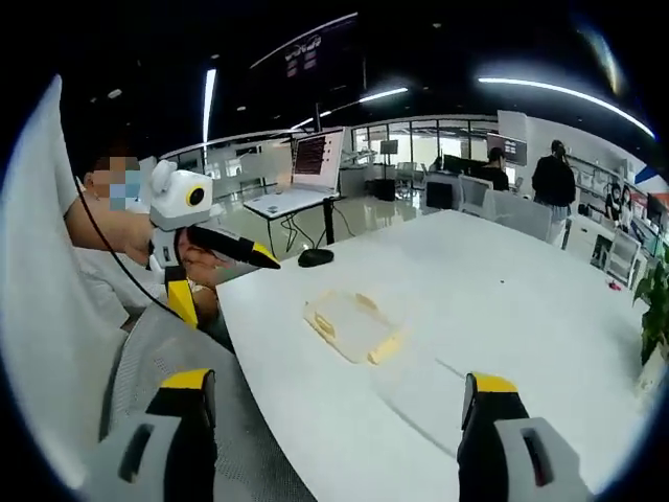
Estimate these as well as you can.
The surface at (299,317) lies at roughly 42 cm from the camera.
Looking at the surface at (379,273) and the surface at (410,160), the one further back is the surface at (410,160).
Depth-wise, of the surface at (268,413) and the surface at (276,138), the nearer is the surface at (268,413).
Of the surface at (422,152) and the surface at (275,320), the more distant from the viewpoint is the surface at (422,152).
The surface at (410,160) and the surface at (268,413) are 608 cm apart.
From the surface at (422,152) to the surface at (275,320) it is 581 cm.
